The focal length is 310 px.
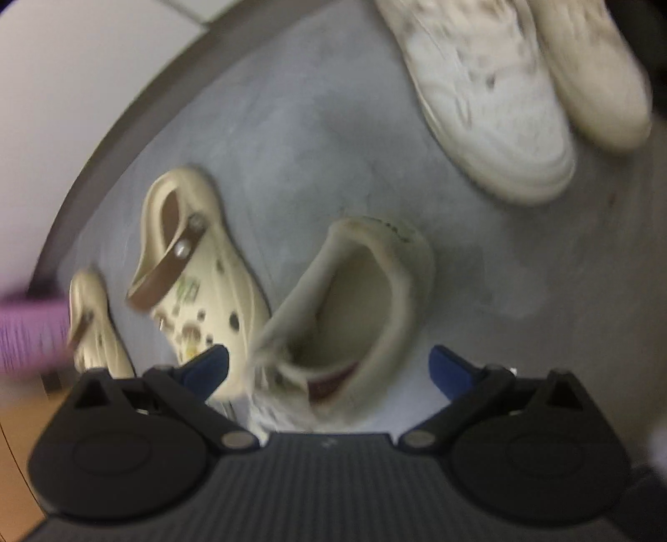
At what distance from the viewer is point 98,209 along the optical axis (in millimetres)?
424

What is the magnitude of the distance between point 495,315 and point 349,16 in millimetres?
285

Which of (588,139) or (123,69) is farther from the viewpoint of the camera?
(123,69)

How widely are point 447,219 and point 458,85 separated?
105 millimetres

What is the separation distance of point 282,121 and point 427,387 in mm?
254

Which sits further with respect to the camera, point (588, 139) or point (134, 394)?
point (588, 139)

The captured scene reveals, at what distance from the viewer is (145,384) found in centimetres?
7.7

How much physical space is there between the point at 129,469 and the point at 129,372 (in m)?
0.465

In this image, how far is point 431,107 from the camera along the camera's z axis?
0.198 m

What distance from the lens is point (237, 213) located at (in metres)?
0.280

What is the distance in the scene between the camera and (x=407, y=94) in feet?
0.670

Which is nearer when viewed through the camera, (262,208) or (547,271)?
(547,271)

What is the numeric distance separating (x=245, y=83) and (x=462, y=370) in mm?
314

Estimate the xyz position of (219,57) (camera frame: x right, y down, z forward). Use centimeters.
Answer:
(-13.7, -25.5, 27.7)

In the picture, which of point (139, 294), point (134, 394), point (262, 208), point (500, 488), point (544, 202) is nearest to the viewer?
point (500, 488)

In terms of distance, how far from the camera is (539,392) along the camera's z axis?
0.071m

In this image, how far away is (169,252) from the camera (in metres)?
0.217

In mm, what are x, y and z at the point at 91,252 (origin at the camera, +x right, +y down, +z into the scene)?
(-461, -46, 451)

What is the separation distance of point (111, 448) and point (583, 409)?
0.391 feet

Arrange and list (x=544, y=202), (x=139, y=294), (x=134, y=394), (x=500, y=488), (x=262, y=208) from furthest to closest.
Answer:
1. (x=262, y=208)
2. (x=139, y=294)
3. (x=544, y=202)
4. (x=134, y=394)
5. (x=500, y=488)

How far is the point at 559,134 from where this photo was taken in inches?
6.33

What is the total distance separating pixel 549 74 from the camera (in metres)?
0.155

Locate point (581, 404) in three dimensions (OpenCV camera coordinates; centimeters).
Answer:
(6.9, 3.6, 6.2)
